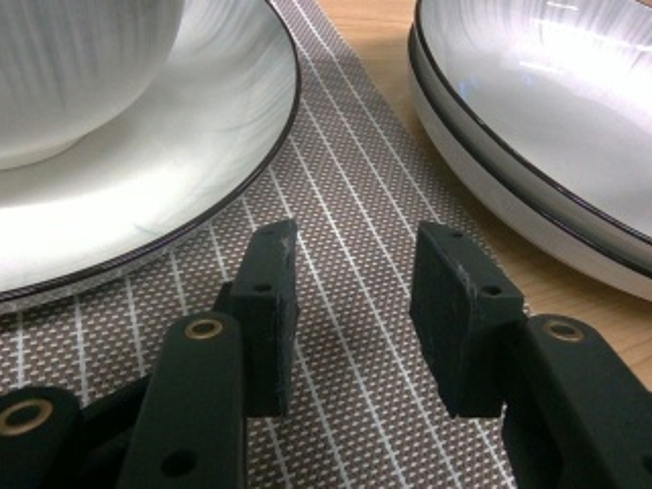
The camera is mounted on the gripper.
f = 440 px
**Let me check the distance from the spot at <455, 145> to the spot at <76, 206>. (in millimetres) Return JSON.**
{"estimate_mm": 110}

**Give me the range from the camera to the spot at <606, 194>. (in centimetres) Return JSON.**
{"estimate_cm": 17.2}

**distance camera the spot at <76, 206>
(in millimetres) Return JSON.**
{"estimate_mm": 119}

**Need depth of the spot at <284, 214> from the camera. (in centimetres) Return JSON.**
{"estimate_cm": 14.3}

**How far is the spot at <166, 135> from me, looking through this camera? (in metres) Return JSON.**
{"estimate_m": 0.143}

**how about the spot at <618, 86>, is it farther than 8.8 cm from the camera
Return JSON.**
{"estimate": true}

